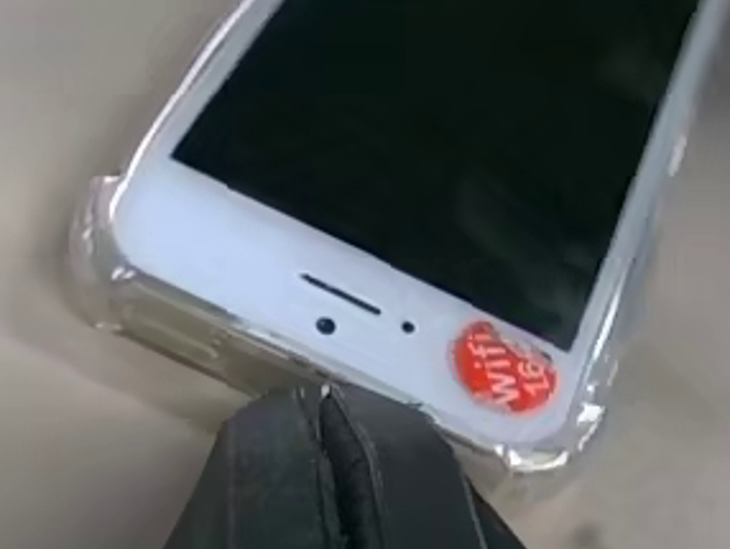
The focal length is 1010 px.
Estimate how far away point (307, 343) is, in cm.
10.7
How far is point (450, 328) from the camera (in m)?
0.111
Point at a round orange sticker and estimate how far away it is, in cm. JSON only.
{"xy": [501, 374], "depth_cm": 10.9}
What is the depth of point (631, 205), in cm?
12.2
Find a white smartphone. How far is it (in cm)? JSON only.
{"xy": [417, 149], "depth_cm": 12.1}
